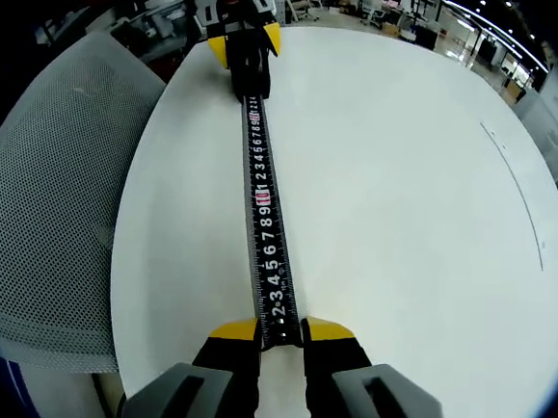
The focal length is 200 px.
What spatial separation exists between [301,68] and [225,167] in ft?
0.714

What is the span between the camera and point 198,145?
7.78 inches

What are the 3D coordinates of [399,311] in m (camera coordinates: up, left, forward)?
(-0.074, -0.090, 0.119)

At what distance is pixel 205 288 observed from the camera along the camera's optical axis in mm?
135

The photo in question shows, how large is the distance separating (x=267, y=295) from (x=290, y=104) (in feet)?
0.673

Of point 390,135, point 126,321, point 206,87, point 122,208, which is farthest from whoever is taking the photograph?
point 206,87

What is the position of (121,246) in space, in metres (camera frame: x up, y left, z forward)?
(-0.032, 0.151, 0.151)

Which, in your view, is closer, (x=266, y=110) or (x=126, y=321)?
(x=126, y=321)

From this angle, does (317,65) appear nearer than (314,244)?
No

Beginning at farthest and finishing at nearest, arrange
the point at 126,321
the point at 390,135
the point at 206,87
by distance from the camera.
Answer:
the point at 206,87 > the point at 390,135 > the point at 126,321

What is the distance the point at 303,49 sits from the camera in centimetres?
31.1

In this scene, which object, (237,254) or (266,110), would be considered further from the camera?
(266,110)

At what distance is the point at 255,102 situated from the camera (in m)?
0.209

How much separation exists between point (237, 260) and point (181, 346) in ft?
0.269

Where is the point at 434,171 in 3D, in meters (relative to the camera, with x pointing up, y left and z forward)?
(0.044, -0.167, 0.173)

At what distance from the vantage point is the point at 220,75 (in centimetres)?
27.1

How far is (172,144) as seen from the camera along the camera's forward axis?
0.203m

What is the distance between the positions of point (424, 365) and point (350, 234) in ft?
0.434

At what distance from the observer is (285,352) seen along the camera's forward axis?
4.42 inches

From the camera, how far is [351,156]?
18.1 centimetres

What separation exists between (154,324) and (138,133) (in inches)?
10.49

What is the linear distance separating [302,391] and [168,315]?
0.114 meters

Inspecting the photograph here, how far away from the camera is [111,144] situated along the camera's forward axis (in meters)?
0.195
